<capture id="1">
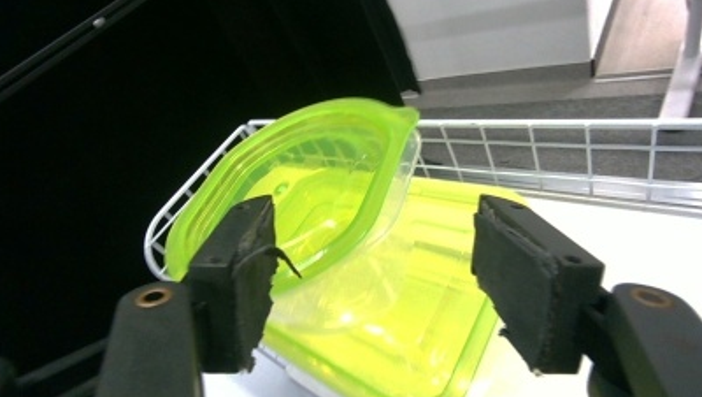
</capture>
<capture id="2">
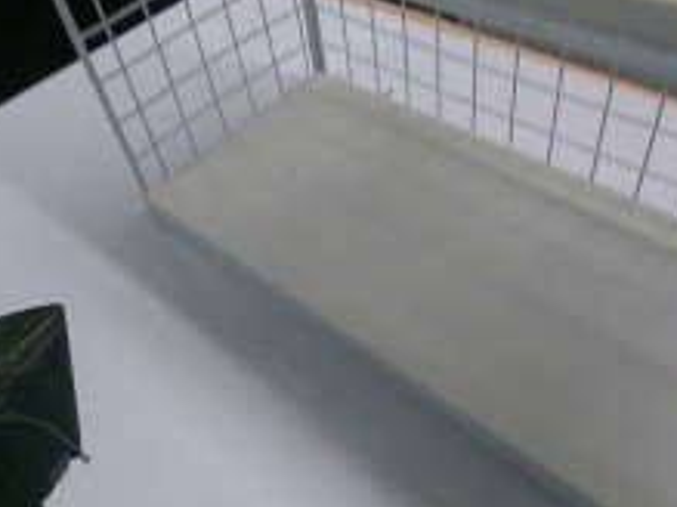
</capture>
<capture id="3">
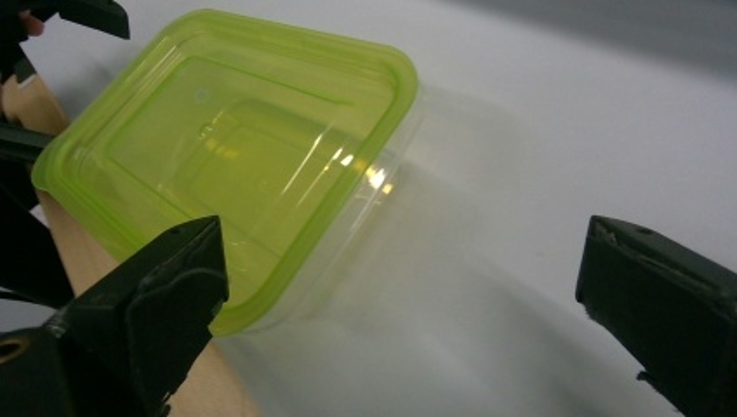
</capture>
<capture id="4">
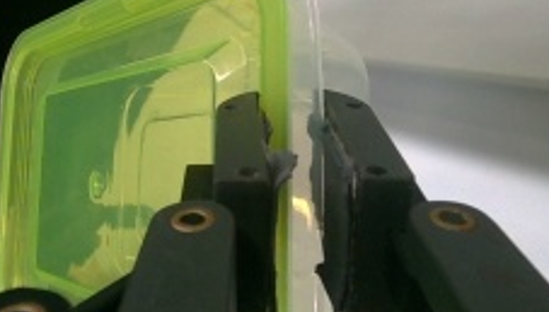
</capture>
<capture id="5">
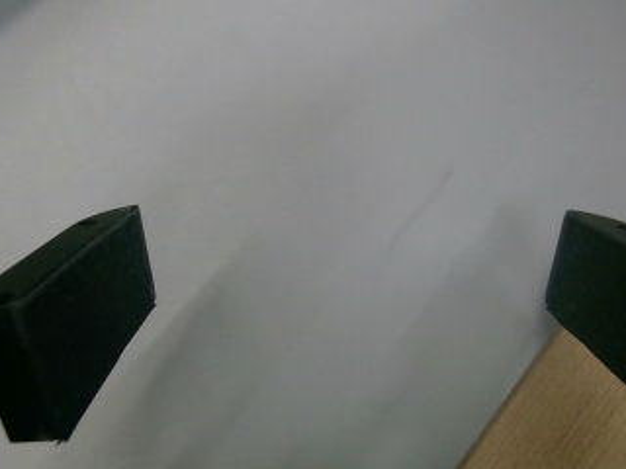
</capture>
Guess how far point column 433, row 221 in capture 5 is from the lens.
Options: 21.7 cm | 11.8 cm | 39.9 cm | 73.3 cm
11.8 cm
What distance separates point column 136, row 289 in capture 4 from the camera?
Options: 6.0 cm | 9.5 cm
6.0 cm
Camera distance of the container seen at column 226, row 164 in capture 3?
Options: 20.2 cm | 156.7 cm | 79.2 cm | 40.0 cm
20.2 cm
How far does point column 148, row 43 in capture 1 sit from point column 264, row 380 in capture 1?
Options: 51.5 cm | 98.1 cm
98.1 cm
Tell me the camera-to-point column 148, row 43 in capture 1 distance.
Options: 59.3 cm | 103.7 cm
103.7 cm
